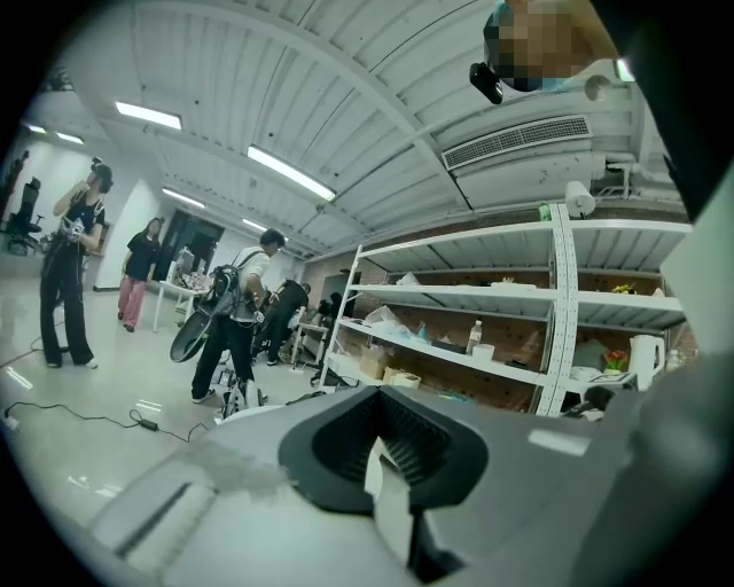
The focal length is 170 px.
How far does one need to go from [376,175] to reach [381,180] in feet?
0.292

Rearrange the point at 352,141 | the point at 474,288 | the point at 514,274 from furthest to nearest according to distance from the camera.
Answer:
the point at 352,141 → the point at 514,274 → the point at 474,288

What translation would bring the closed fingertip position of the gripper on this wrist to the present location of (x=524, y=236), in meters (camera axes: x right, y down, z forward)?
(0.955, -0.442, 0.747)

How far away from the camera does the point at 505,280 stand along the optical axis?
0.937m

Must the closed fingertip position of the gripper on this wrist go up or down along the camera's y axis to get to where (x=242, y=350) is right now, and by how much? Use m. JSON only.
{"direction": "down", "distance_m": 0.357}

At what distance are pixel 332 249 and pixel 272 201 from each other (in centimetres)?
182.8

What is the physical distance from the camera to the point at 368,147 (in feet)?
5.015

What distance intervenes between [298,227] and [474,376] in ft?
14.268

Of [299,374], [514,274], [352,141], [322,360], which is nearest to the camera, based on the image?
[514,274]

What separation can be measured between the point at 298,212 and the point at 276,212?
62.3 centimetres

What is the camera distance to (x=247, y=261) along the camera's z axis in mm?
1128

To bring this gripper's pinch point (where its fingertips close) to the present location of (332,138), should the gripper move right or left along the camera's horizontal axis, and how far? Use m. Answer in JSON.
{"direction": "left", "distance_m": 0.446}

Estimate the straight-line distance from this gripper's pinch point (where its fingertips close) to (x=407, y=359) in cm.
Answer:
188.4

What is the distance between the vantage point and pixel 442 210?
2196mm

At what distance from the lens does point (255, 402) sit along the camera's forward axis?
3.069ft

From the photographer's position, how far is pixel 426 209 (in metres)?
2.285

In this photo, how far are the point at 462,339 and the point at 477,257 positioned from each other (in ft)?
2.482

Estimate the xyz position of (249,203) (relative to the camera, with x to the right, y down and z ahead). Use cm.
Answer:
(-266.7, -205.4, 302.7)

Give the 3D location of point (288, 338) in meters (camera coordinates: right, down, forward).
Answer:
(-1.323, 0.645, 2.537)

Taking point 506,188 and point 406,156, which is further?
point 406,156

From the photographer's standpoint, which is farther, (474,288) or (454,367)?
(454,367)

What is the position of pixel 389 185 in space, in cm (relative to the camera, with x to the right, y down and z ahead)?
(21.9, -147.4, 202.3)

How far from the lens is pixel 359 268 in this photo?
121.56 inches

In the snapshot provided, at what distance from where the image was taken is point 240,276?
3.608 ft

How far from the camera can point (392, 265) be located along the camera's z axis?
6.951 ft

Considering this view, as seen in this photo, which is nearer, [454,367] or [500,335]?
[500,335]

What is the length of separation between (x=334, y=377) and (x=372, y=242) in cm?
234.2
